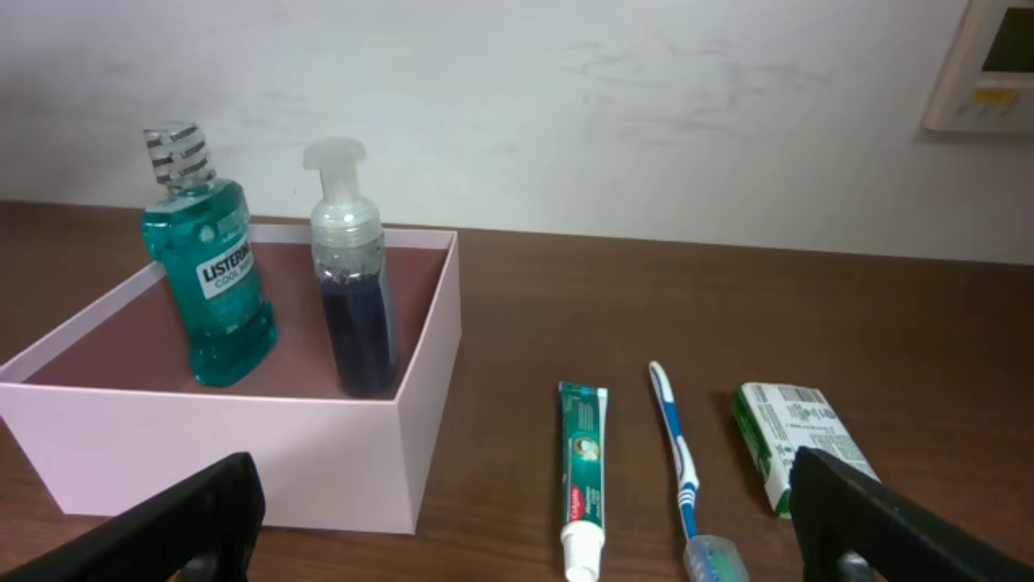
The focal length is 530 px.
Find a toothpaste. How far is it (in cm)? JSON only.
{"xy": [584, 401], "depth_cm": 35.1}
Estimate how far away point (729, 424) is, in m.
0.353
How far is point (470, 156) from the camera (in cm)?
59.9
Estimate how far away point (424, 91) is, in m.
0.570
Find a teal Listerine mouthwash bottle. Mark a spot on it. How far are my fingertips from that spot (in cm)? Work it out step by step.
Where the fingertips would meet: at (511, 481), depth: about 9.5 cm
Teal Listerine mouthwash bottle: at (196, 223), depth: about 31.9 cm
Forward = object depth - fingertip depth = 31.9 - 9.5 = 22.4 cm
Right of the fingertips: about -19.3 cm
Down from the fingertips: about -7.5 cm
Total distance = sqrt(forward^2 + right^2 + down^2) = sqrt(22.4^2 + (-19.3)^2 + (-7.5)^2) = 30.5 cm
